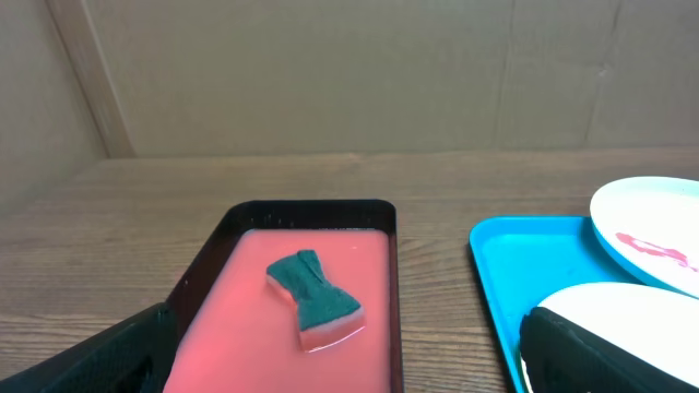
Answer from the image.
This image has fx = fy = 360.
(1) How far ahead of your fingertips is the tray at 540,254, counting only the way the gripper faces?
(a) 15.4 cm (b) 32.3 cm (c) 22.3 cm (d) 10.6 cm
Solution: (c) 22.3 cm
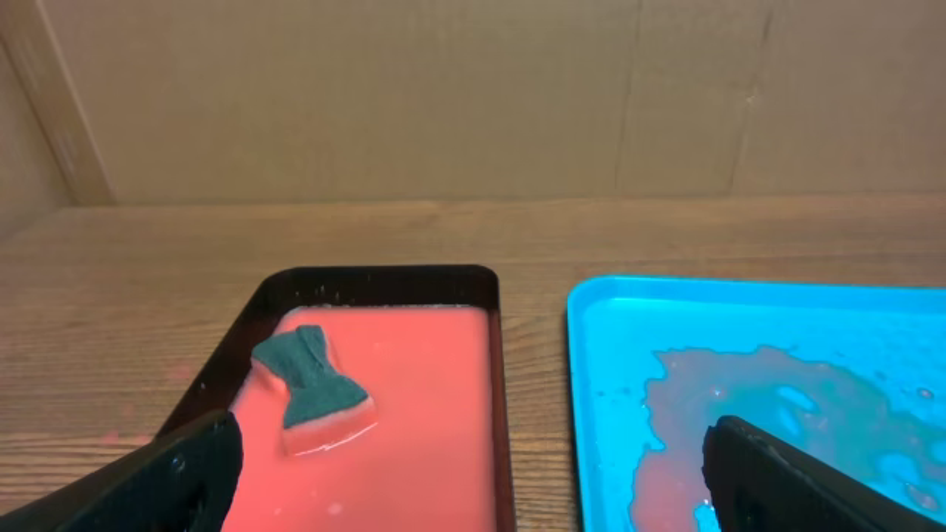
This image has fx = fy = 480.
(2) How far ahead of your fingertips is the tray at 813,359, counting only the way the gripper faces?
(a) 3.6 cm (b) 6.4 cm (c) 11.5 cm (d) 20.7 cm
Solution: (d) 20.7 cm
